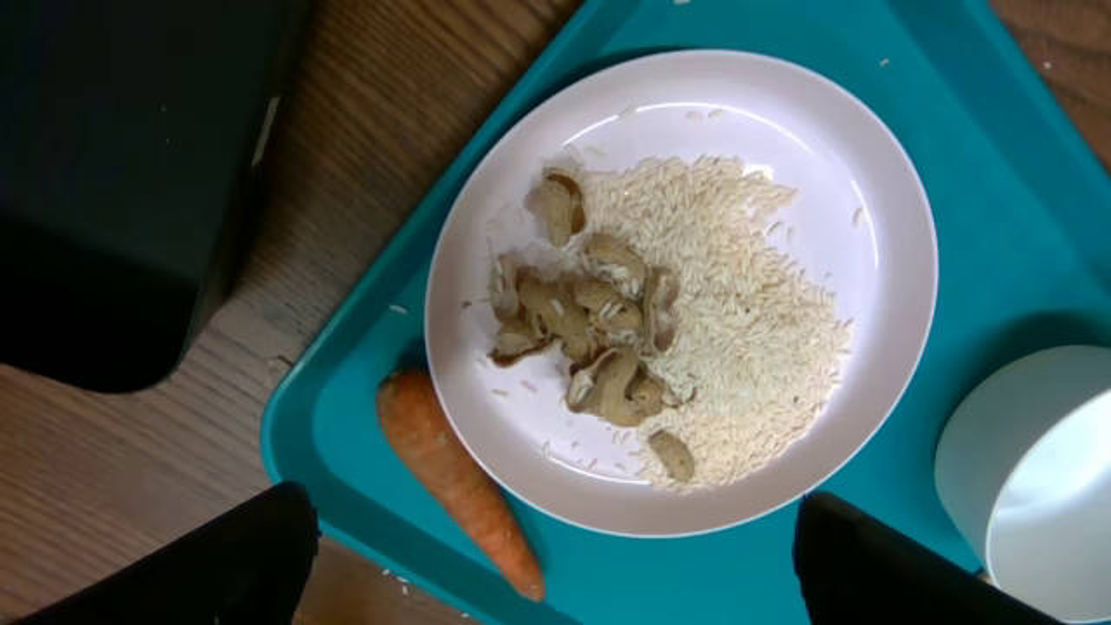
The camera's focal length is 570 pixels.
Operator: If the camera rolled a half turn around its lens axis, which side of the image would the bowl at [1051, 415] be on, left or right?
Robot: Left
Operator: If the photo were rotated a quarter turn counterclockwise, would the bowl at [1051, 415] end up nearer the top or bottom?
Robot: Top
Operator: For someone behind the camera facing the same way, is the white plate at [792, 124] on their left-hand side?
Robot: No
